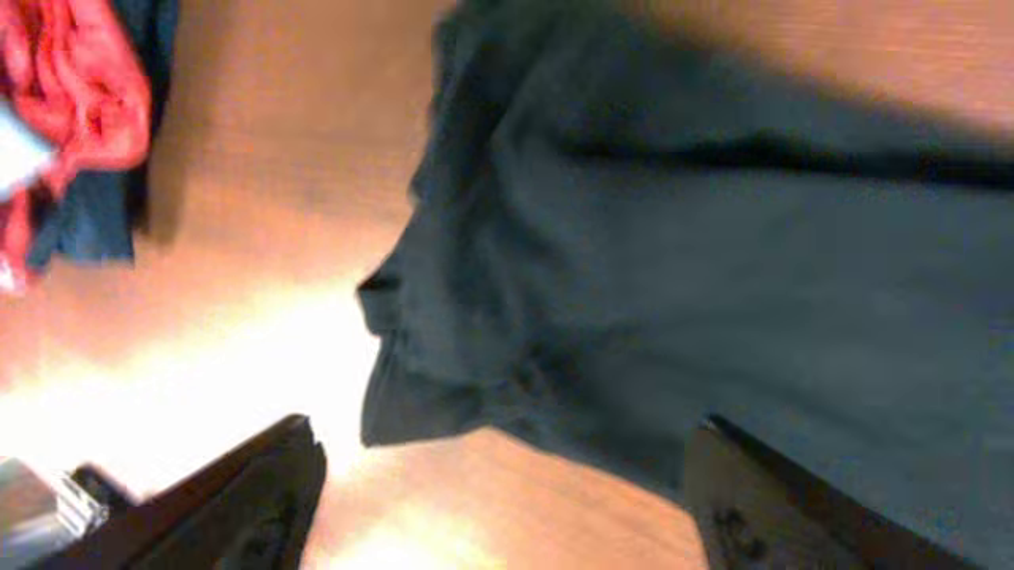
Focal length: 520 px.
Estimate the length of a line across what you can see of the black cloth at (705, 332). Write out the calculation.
Real size ≈ 17.1 cm
Endpoints: (673, 498), (757, 68)
Size in the image = √((757 − 673)² + (498 − 68)²) = 438 px
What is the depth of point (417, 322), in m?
0.253
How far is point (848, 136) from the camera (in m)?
0.176
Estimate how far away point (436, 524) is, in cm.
29.6
